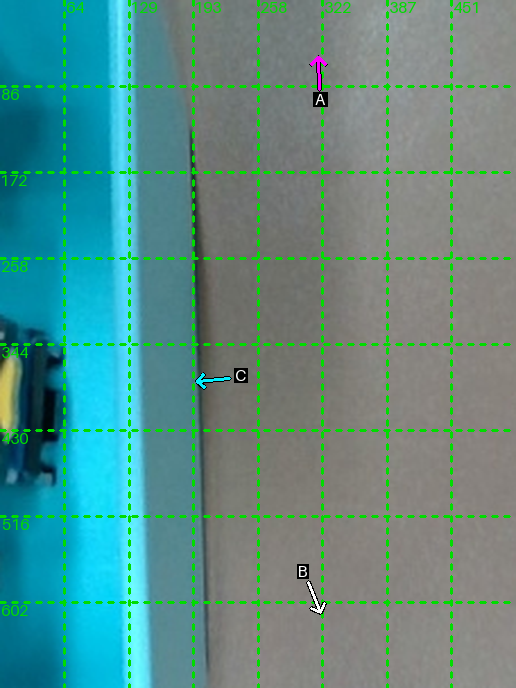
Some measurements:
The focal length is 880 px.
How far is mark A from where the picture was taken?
19.1 cm.
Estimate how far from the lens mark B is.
17.1 cm.
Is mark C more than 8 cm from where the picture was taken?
Yes.
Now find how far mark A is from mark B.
11.5 cm.
